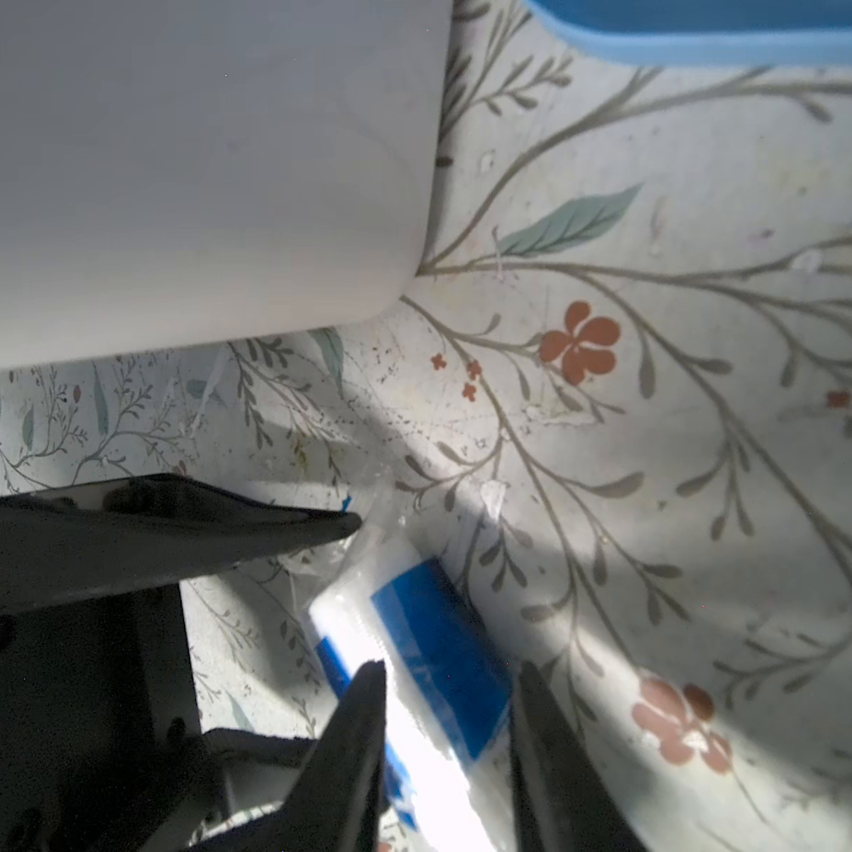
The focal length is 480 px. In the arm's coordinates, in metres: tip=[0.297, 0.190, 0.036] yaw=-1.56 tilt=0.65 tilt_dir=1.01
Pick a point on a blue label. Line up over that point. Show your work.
Blue label: pixel (432, 635)
Spot straight below the gripper: (471, 655)
Gap right in the image ≈ -0.008 m
Gap up in the image ≈ 0.004 m
Image right, in the arm's axes = (cos(yaw), sin(yaw)) = (cos(-1.56), sin(-1.56)) = (0.011, -1.000)
Image up, in the arm's axes = (-sin(yaw), cos(yaw)) = (1.000, 0.011)
Move = gap right * image right + gap up * image up = -0.008 * (0.011, -1.000) + 0.004 * (1.000, 0.011) = (0.004, 0.008) m
New position = tip + move = (0.297, 0.190) + (0.004, 0.008) = (0.301, 0.198) m
Distance to move = sqrt(0.004^2 + 0.008^2) = 0.009 m
Lined up already (within 0.02 m)? 0.009 < 0.02, so yes
